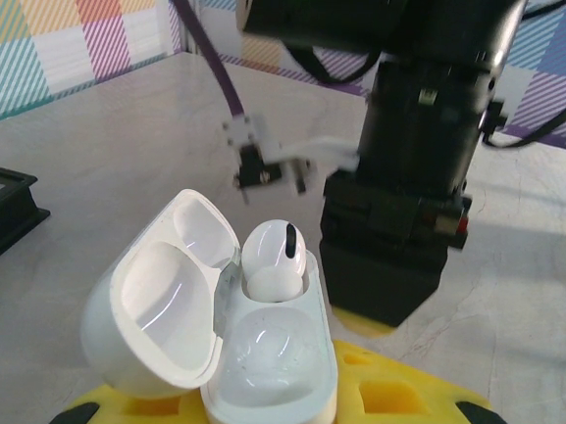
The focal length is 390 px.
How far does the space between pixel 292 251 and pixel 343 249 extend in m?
0.111

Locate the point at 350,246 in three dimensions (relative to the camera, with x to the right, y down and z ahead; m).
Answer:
(0.034, 0.017, 0.194)

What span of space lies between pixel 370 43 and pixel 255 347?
13.9 cm

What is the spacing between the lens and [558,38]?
0.573 meters

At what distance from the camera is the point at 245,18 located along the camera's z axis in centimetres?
15.0

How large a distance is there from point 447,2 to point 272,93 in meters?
0.500

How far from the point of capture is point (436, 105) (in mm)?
171

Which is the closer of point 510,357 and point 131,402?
point 131,402

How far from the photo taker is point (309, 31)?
152mm

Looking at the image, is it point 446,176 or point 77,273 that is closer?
point 446,176

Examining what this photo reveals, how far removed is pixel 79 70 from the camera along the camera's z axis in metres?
0.616

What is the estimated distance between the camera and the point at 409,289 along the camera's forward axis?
0.186m

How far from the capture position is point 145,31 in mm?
721

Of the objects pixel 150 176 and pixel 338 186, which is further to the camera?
pixel 150 176

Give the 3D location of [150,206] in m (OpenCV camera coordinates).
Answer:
(-0.133, -0.006, 0.384)

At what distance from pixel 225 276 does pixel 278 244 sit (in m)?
0.014

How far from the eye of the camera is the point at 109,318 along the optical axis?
0.156ft

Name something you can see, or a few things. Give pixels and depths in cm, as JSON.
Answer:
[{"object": "charging case", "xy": [271, 384], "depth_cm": 5.8}]
